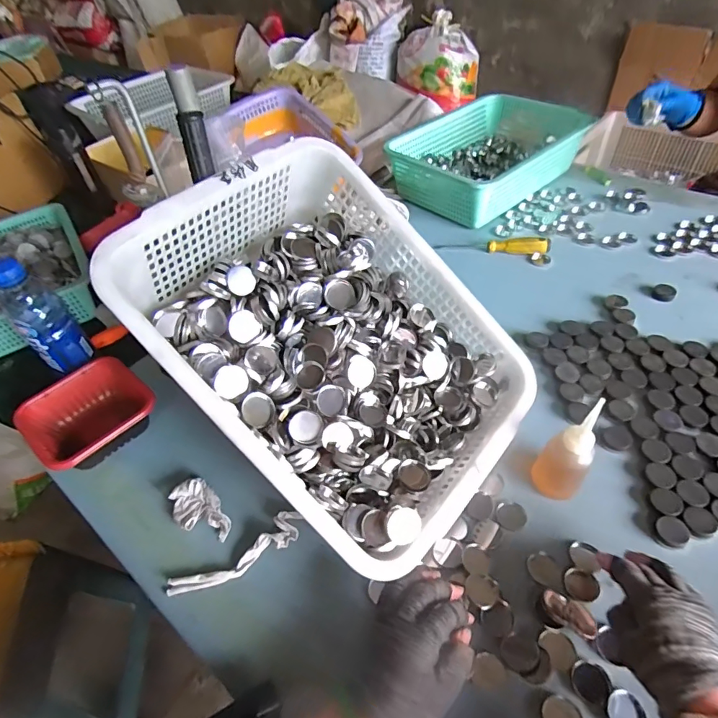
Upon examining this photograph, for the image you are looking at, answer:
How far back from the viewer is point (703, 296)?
764mm

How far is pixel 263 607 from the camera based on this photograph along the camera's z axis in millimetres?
481

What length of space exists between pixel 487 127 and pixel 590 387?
805 mm

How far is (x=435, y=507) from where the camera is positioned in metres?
0.469

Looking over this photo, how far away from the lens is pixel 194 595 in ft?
1.604

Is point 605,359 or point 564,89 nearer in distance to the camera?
point 605,359

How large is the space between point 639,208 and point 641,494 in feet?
2.172

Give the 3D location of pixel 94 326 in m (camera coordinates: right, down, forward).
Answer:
(-0.490, -0.059, 0.836)

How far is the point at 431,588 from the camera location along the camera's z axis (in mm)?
416

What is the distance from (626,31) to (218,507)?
2.257 meters

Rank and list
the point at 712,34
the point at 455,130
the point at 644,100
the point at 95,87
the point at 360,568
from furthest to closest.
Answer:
the point at 712,34
the point at 455,130
the point at 644,100
the point at 95,87
the point at 360,568

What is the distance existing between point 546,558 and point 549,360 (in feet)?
0.988

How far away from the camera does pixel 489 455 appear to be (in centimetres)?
50.7

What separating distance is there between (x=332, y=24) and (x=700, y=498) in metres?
2.477

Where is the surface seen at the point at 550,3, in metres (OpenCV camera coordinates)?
(0.786, -1.457, 1.929)

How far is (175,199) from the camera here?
47.7 cm

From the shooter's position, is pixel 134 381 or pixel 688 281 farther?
pixel 688 281

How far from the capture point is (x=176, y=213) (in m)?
0.468

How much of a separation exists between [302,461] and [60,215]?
797 millimetres

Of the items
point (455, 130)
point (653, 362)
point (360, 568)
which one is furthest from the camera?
point (455, 130)

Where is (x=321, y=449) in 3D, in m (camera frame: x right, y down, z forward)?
(-0.041, 0.100, 0.492)

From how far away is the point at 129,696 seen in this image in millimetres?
854

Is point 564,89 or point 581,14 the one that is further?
point 564,89
